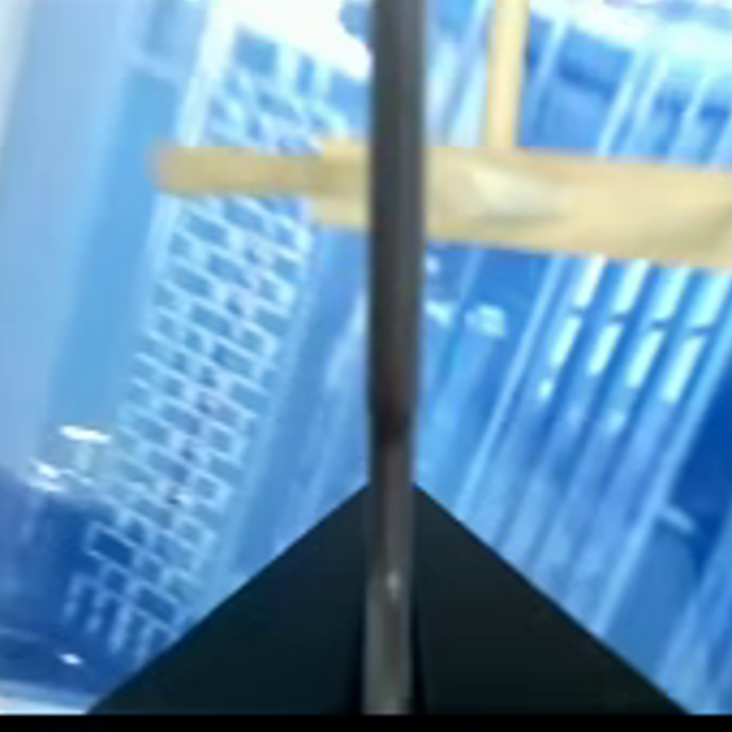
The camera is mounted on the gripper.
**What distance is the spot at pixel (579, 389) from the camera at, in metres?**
~0.243 metres

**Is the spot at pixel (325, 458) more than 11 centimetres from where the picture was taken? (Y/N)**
Y

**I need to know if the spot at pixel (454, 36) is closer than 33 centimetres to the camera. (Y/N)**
Y

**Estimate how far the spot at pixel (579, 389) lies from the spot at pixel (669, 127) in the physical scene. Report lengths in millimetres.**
~63 millimetres

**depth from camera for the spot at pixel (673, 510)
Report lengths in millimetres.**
~239 millimetres

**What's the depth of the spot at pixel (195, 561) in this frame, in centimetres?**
~28.4 centimetres

